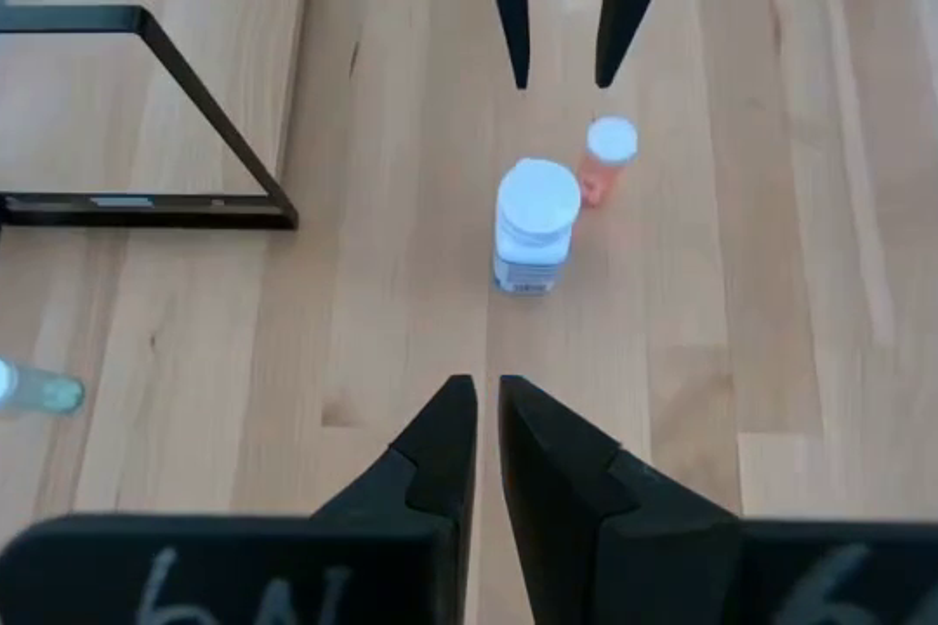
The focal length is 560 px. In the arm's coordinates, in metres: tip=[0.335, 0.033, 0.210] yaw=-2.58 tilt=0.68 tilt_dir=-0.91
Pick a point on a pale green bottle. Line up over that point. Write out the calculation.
Pale green bottle: pixel (14, 386)
Going straight down, the gripper lands at: (480, 462)
Gap right in the picture: about -0.237 m
Gap up in the picture: about 0.033 m
Picture right, in the arm's axes = (cos(yaw), sin(yaw)) = (cos(-2.58), sin(-2.58)) = (-0.846, -0.533)
Picture up, in the arm's axes = (-sin(yaw), cos(yaw)) = (0.533, -0.846)
Move = gap right * picture right + gap up * picture up = -0.237 * (-0.846, -0.533) + 0.033 * (0.533, -0.846) = (0.218, 0.098) m
Goal = tip + move = (0.335, 0.033) + (0.218, 0.098) = (0.553, 0.131) m
Distance to move = sqrt(0.218^2 + 0.098^2) = 0.239 m
Lined up to begin with (within 0.02 m)? 0.239 >= 0.02, so no
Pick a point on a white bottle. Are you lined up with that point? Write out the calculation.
White bottle: pixel (537, 224)
Going straight down, the gripper lands at: (480, 462)
Gap right in the picture: about 0.029 m
Gap up in the picture: about 0.104 m
Picture right, in the arm's axes = (cos(yaw), sin(yaw)) = (cos(-2.58), sin(-2.58)) = (-0.846, -0.533)
Picture up, in the arm's axes = (-sin(yaw), cos(yaw)) = (0.533, -0.846)
Move = gap right * picture right + gap up * picture up = 0.029 * (-0.846, -0.533) + 0.104 * (0.533, -0.846) = (0.031, -0.103) m
Goal = tip + move = (0.335, 0.033) + (0.031, -0.103) = (0.366, -0.070) m
Distance to move = sqrt(0.031^2 + (-0.103)^2) = 0.108 m
Lined up (within 0.02 m)? 0.108 >= 0.02, so no
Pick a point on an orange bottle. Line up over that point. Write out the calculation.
Orange bottle: pixel (610, 160)
Going straight down, the gripper lands at: (480, 462)
Gap right in the picture: about 0.070 m
Gap up in the picture: about 0.149 m
Picture right, in the arm's axes = (cos(yaw), sin(yaw)) = (cos(-2.58), sin(-2.58)) = (-0.846, -0.533)
Picture up, in the arm's axes = (-sin(yaw), cos(yaw)) = (0.533, -0.846)
Move = gap right * picture right + gap up * picture up = 0.070 * (-0.846, -0.533) + 0.149 * (0.533, -0.846) = (0.020, -0.163) m
Goal = tip + move = (0.335, 0.033) + (0.020, -0.163) = (0.355, -0.130) m
Distance to move = sqrt(0.020^2 + (-0.163)^2) = 0.164 m
Lined up to begin with (within 0.02 m)? 0.164 >= 0.02, so no
